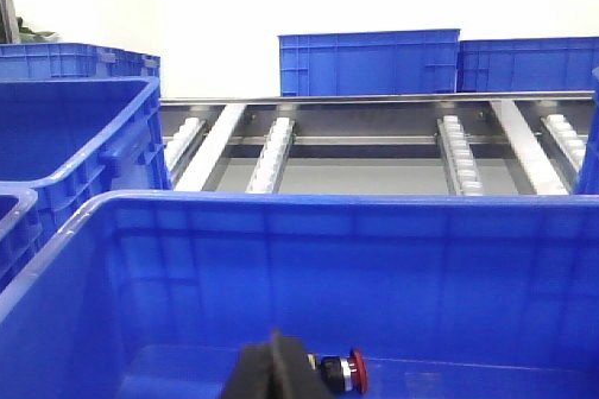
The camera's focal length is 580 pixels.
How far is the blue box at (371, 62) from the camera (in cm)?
140.9
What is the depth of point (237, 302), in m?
0.513
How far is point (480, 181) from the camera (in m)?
0.874
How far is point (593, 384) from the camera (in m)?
0.483
